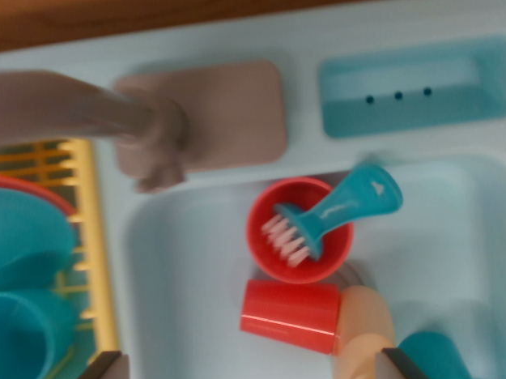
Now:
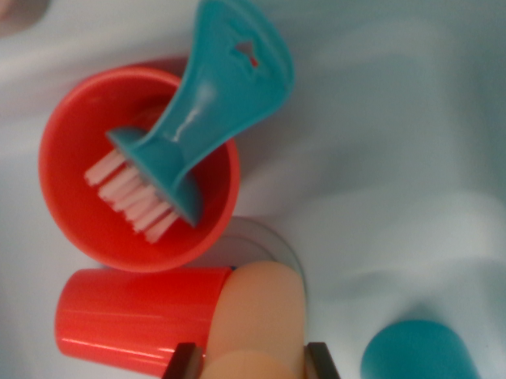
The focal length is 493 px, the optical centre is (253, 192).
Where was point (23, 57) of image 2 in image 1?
[264, 172]
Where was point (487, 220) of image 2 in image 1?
[479, 278]
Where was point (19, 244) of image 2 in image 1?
[201, 258]
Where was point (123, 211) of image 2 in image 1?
[280, 248]
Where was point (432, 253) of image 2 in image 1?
[446, 293]
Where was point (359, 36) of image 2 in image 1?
[418, 168]
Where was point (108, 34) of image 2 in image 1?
[307, 167]
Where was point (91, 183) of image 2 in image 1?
[266, 231]
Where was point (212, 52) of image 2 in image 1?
[358, 183]
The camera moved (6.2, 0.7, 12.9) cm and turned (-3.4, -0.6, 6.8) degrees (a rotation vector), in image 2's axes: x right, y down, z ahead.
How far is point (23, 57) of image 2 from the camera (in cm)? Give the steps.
In image 1: (264, 172)
Lens distortion: small
Without the rotation = (264, 172) rotated by (3.4, 0.6, -6.8) degrees = (265, 141)
Shift in x = 265 - 23 = 242 px
Pixels from centre = 265 - 253 = 12 px
Depth = (focal length * move right - pixels from centre * move ahead) / shift = (493 * 6.2 - 12 * 12.9) / 242 = (3056.6 - 154.8) / 242 = 2901.8 / 242 = 12.0 cm
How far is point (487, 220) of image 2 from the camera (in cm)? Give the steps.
In image 1: (479, 278)
Lens distortion: small
Without the rotation = (479, 278) rotated by (3.4, 0.6, -6.8) degrees = (491, 221)
Shift in x = 491 - 487 = 4 px, too small to triangulate
Estimated depth: about 17.1 cm
